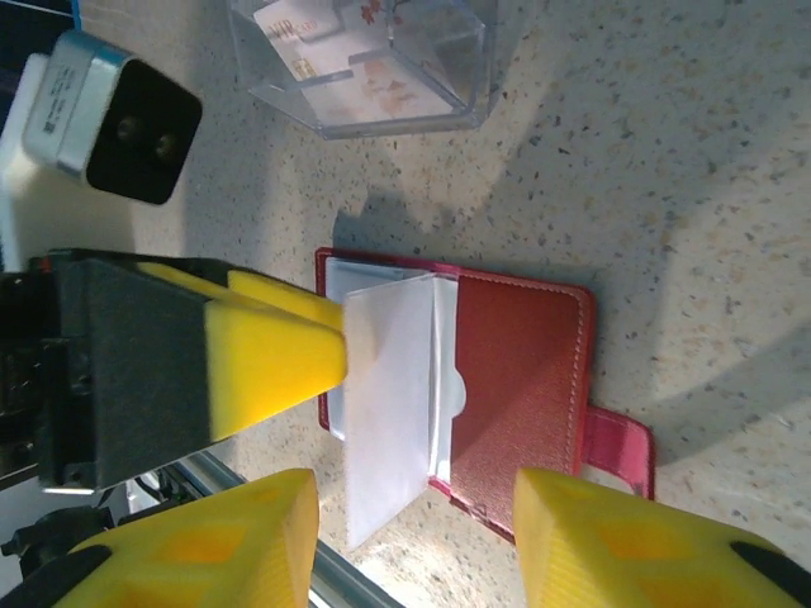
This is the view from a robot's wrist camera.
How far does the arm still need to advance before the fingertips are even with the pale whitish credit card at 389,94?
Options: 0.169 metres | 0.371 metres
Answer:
0.169 metres
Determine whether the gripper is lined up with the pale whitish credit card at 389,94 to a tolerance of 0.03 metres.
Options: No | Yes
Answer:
No
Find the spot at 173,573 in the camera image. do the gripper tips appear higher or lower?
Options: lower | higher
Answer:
higher
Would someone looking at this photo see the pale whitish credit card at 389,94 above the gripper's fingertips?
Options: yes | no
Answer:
yes
